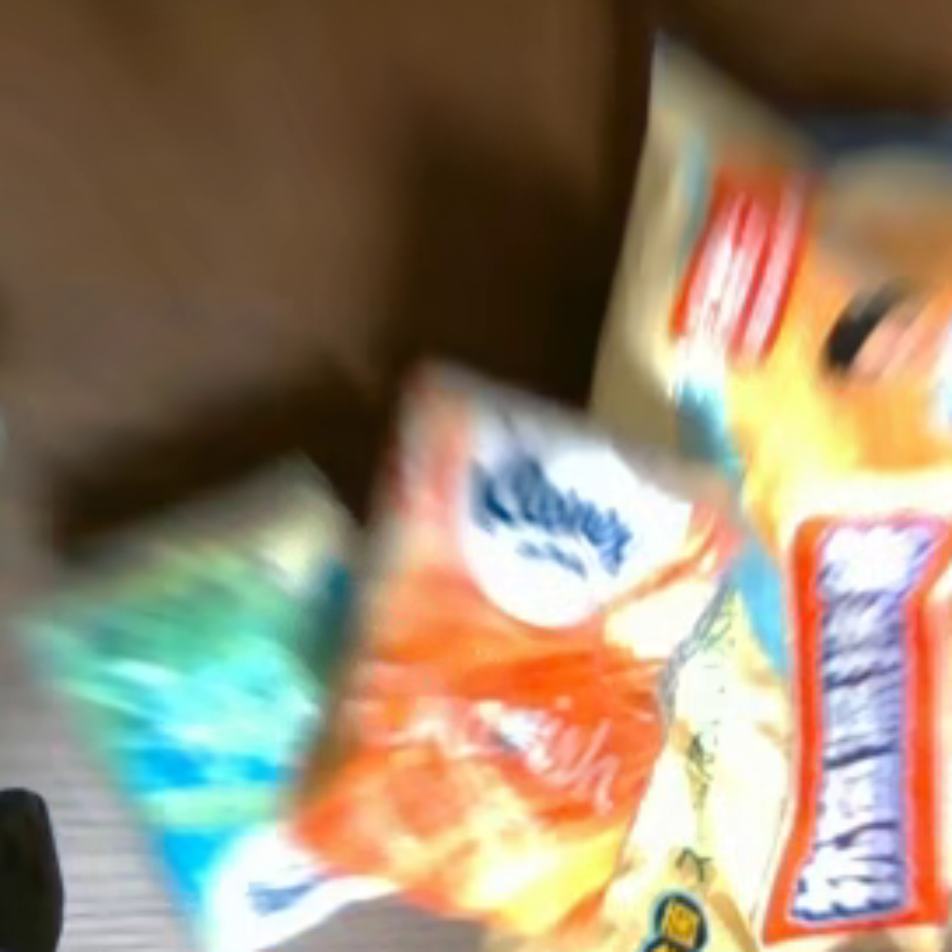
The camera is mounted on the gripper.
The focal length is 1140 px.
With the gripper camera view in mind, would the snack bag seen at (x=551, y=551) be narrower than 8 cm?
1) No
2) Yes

2

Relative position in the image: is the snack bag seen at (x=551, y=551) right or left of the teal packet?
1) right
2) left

1

